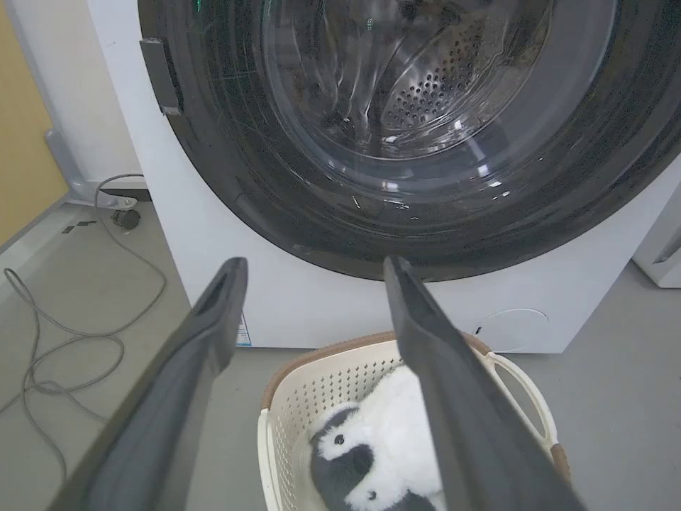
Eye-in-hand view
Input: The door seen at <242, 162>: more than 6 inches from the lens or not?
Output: yes
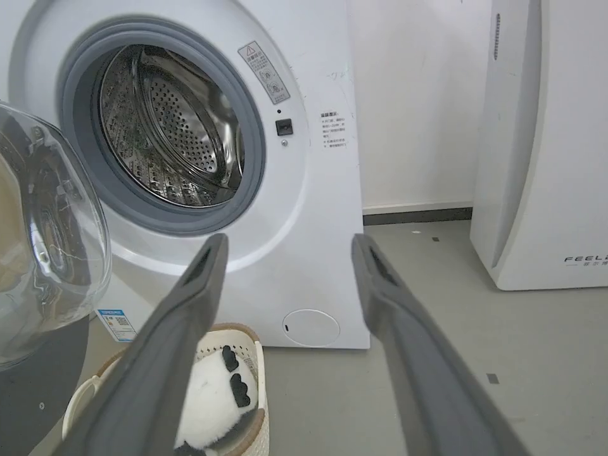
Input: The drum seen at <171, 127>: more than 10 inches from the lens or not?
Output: yes
